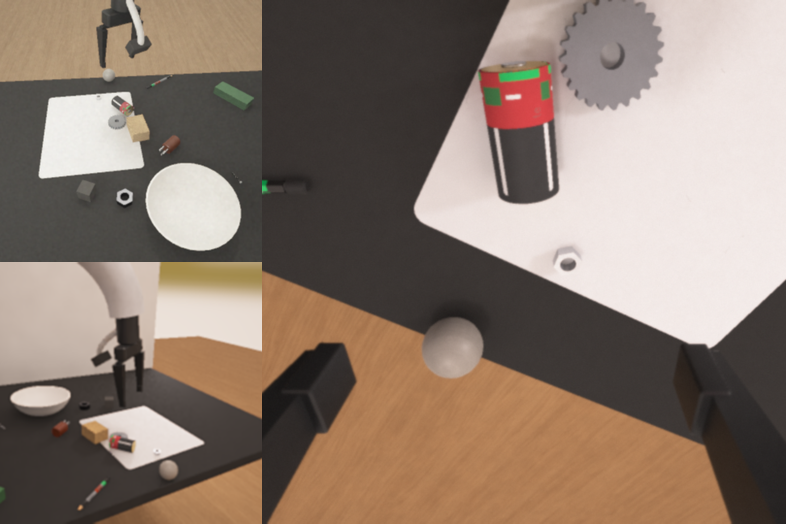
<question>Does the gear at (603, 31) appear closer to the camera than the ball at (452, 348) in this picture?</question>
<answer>yep</answer>
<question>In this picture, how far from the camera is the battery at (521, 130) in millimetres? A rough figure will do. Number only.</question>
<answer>179</answer>
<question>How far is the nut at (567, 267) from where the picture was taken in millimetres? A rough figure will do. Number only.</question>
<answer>255</answer>
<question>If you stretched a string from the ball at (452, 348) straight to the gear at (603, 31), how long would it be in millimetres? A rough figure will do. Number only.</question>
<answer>191</answer>
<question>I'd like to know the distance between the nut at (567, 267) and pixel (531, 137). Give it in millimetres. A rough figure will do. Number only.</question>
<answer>98</answer>
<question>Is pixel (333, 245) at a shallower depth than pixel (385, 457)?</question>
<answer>yep</answer>
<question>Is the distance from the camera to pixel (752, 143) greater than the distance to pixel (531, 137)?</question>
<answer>yep</answer>
